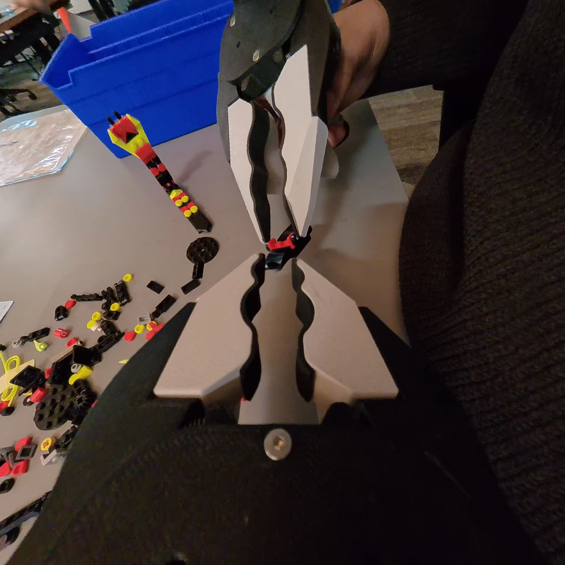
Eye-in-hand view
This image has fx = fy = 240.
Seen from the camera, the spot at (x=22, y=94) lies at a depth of 2.932 m.
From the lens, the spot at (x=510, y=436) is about 0.101 m away.
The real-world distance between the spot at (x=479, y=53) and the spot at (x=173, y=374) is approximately 0.326 m.
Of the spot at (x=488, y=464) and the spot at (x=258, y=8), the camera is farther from the spot at (x=258, y=8).
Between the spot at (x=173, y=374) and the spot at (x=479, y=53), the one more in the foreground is the spot at (x=173, y=374).
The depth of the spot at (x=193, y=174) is 0.304 m.
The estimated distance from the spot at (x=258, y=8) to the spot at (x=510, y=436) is 0.263 m.
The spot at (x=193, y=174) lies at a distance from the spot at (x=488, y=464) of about 0.360 m.
